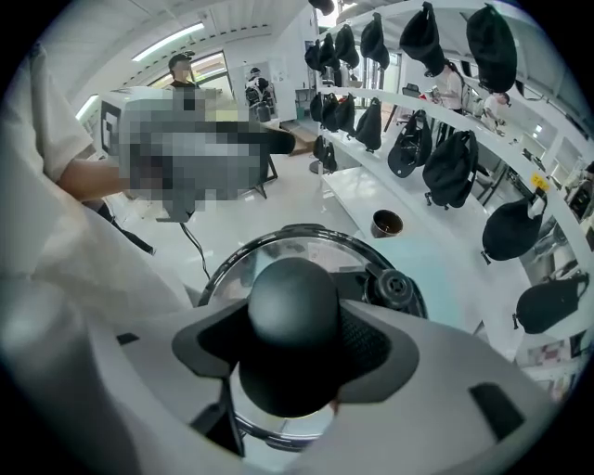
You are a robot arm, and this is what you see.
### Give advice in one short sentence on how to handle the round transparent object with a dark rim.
Keep it level and set it down gently, as it may be made of glass.

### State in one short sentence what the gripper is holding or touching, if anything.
The gripper appears to be holding a rounded black knob above a round, clear lid-like object.

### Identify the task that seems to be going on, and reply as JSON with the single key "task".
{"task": "moving a round, clear lid-like object by its knob"}

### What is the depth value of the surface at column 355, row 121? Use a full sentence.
The distance from the camera to the surface at column 355, row 121 is 0.67 metres.

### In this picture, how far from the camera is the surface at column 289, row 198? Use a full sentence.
The z-distance from the camera to the surface at column 289, row 198 is 1.59 metres.

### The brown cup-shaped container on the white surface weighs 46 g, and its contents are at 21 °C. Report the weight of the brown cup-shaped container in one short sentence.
The brown cup-shaped container weighs 46 g.

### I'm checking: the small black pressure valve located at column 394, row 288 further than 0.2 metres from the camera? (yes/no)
No

